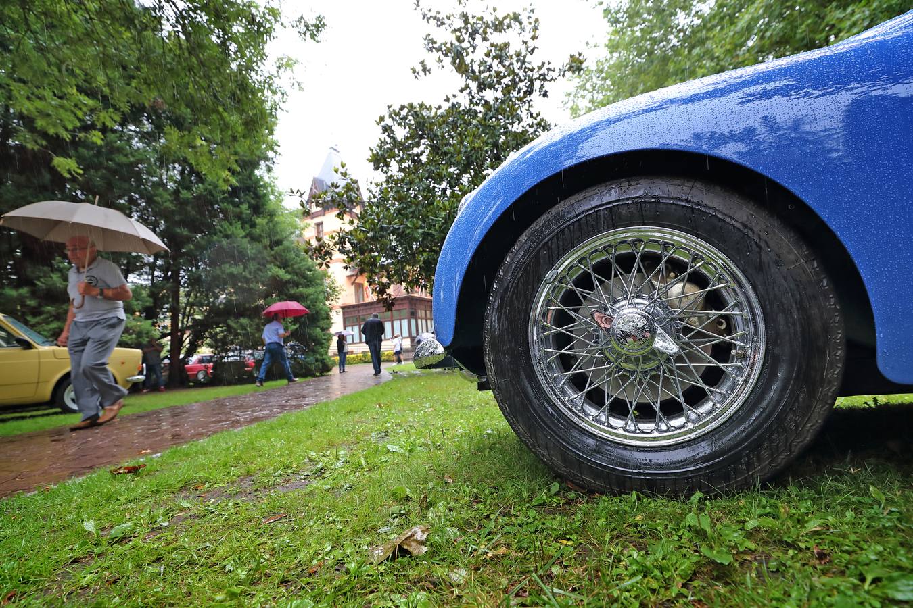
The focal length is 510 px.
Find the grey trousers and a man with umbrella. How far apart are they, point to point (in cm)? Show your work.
Grey trousers: pixel (94, 364), depth ≈ 484.9 cm
Man with umbrella: pixel (93, 331), depth ≈ 484.2 cm
Difference in the image plane ≈ 31.1 cm
Depth difference = 484.9 - 484.2 = 0.7 cm
Straight-line distance = sqrt(difference in the image plane^2 + depth difference^2) = sqrt(31.1^2 + 0.7^2) = 31.1 cm
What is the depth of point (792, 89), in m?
1.806
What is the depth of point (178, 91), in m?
5.590
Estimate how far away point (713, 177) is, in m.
1.988
